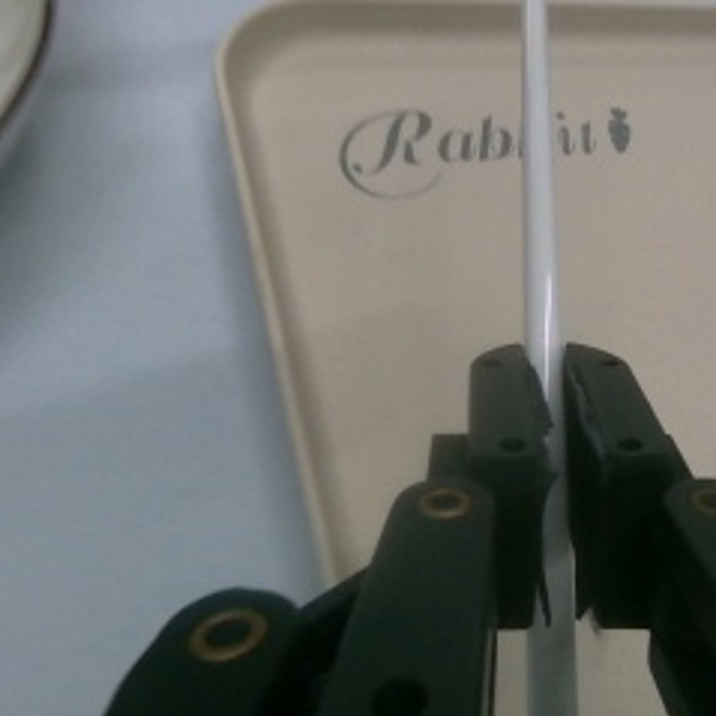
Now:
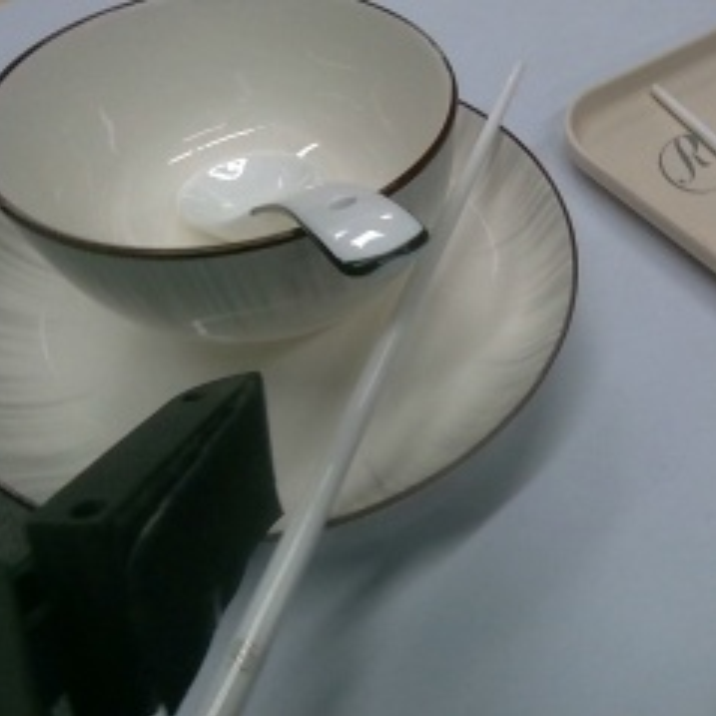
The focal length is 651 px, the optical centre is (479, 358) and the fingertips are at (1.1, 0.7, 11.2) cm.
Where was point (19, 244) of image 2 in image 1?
out of view
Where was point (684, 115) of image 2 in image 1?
[437, 89]
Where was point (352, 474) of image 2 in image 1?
out of view
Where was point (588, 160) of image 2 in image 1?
[224, 87]
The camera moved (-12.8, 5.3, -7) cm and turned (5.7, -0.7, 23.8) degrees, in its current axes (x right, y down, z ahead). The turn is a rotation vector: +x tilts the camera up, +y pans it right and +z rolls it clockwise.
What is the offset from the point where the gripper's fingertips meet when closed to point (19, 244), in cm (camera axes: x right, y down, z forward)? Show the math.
Match in image 1: out of view, so can't triangulate
Estimated depth ≈ 20.0 cm
Right of the camera ≈ -14.3 cm
Down from the camera ≈ -3.6 cm
From the fingertips = (right, down, depth) − fingertips = (-14.3, -3.6, 20.0) − (1.1, 0.7, 11.2) = (-15.4, -4.3, 8.8) cm
If I closed now, would that point be between the fingertips? no
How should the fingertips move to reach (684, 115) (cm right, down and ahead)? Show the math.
Match in image 1: (437, 89)
Lens distortion: small
Corrected for the turn = (437, 89) rotated by (-5.7, 0.7, -23.8) degrees = (358, 197)
Disparity in x = 358 − 684 = -326 px
Pixels from centre = 358 − 479 = -121 px
Depth = (focal length × move right − pixels from centre × move ahead) / disparity = (651 × (-12.8) − (-121) × (-7)) / (-326) = (-8332.8 − 847) / (-326) = -9179.8 / (-326) = 28.2 cm
Right of the camera = (x − centre x) × depth / focal length = (684 − 479) × 28.2 / 651 = 8.9 cm
Down from the camera = (y − centre y) × depth / focal length = (115 − 358) × 28.2 / 651 = -10.5 cm
From the fingertips = (right, down, depth) − fingertips = (8.9, -10.5, 28.2) − (1.1, 0.7, 11.2) = (7.8, -11.2, 17.0) cm
If I closed now, would that point be between the fingertips? no
